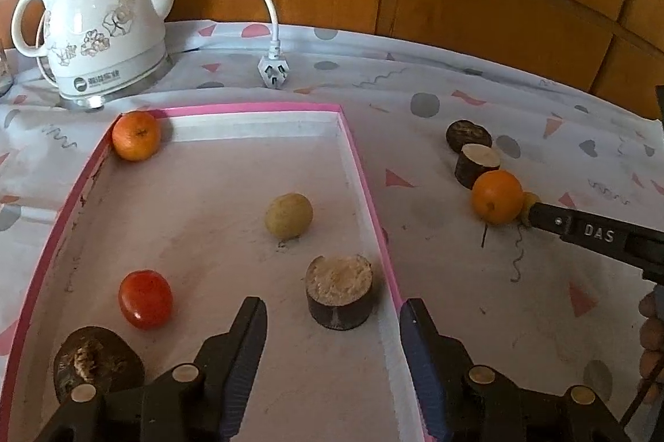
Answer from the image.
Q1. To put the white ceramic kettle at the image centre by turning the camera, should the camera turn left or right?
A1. Left

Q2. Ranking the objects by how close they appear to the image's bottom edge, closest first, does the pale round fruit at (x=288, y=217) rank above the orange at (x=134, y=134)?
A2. Yes

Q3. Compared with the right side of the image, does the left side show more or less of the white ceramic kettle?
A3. More

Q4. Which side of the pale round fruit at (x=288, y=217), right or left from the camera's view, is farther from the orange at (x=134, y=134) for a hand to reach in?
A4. Right

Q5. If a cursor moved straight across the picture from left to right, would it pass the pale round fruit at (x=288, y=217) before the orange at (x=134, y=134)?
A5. No

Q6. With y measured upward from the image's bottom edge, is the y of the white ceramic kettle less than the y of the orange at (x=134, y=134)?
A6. No

